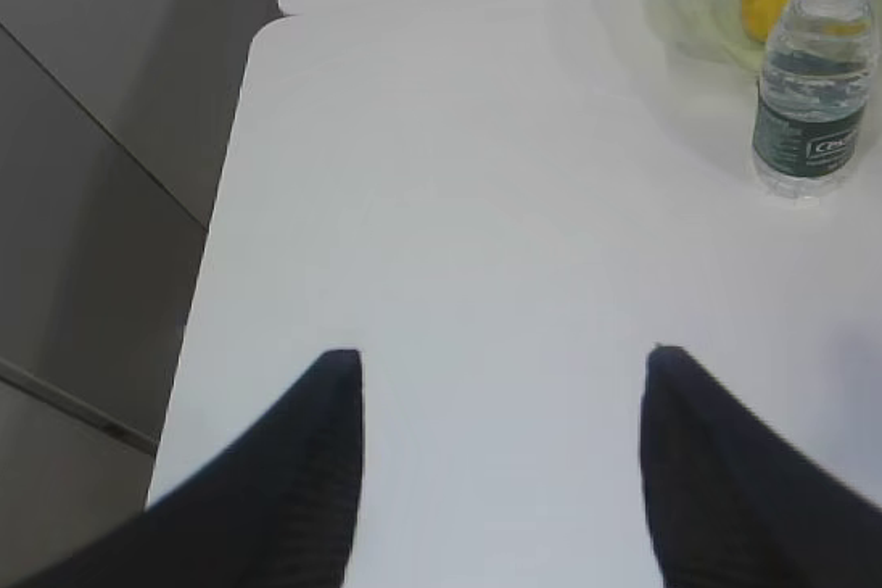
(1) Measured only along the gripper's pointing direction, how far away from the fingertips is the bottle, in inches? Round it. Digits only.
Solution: 12
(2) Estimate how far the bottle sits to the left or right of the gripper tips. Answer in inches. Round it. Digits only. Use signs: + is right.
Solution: +7
